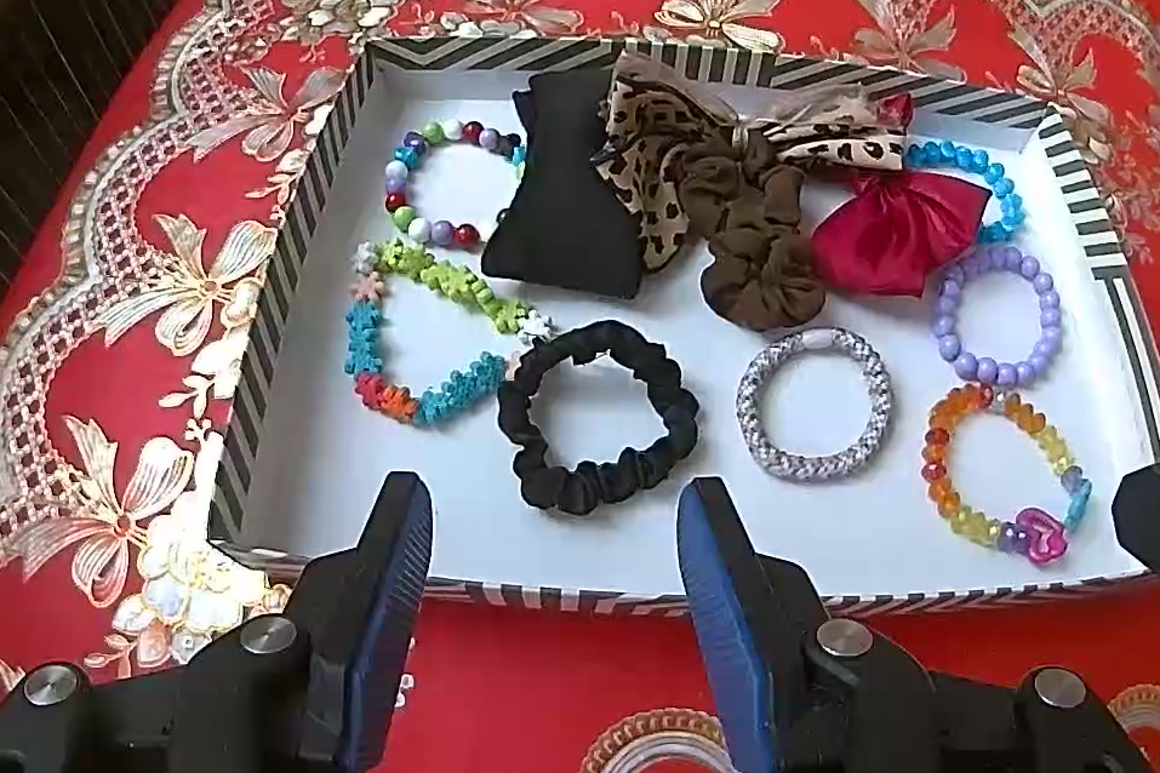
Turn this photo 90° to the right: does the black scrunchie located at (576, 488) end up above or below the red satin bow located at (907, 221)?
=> Above.
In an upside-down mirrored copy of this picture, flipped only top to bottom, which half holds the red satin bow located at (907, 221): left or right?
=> Right.
